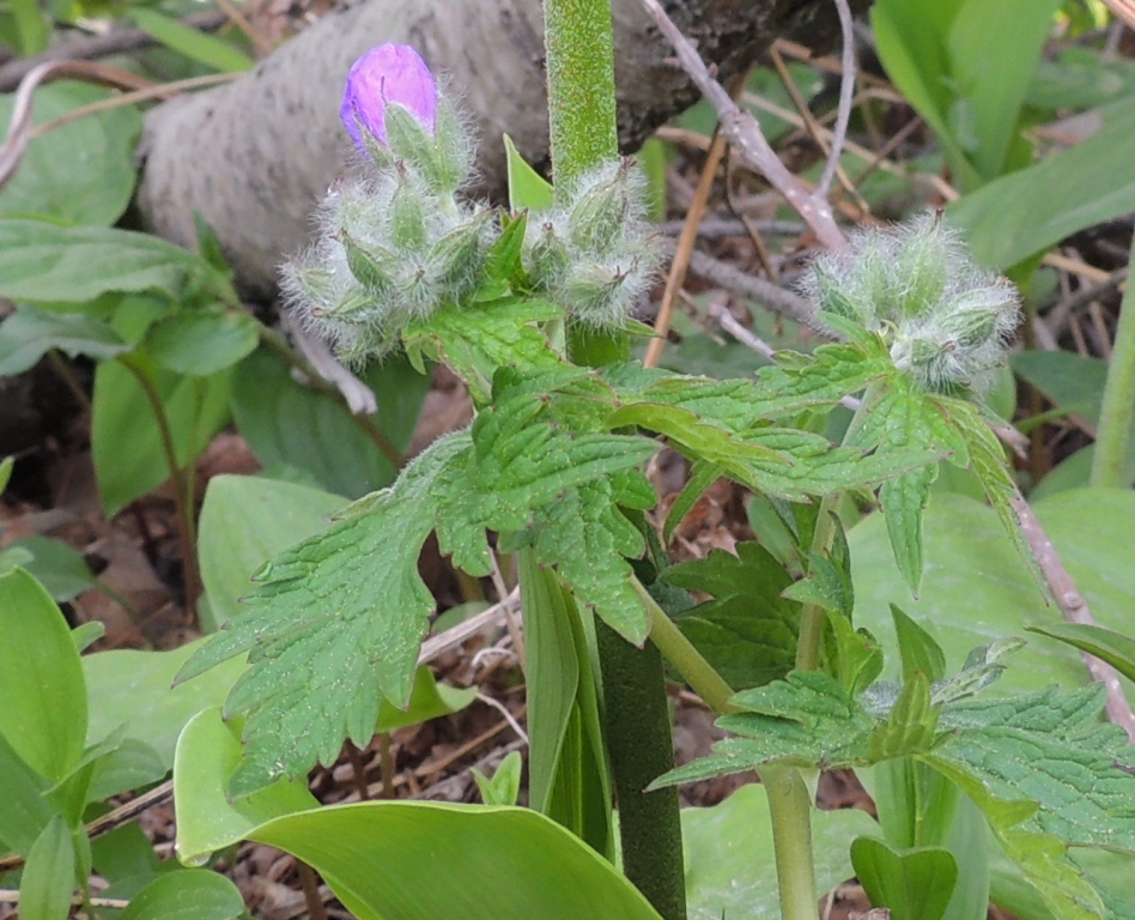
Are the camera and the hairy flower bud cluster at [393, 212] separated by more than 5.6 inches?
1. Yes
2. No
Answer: 1.
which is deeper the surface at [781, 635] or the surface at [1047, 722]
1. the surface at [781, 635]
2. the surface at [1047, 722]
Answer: 1.
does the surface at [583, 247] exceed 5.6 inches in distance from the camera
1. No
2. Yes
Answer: 2.
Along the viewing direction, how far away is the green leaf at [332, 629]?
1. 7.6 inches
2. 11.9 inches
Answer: 1.
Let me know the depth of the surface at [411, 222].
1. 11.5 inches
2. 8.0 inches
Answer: 2.
